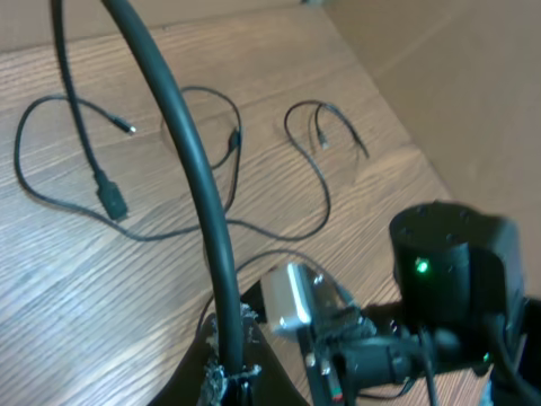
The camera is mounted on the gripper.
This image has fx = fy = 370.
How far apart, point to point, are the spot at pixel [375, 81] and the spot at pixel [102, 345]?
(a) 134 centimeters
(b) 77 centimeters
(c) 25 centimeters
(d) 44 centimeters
b
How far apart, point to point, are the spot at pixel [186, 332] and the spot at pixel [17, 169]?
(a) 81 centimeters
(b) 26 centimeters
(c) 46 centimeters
b
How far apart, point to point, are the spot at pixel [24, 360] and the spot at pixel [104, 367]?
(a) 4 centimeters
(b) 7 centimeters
b
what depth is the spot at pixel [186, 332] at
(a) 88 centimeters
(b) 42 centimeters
b
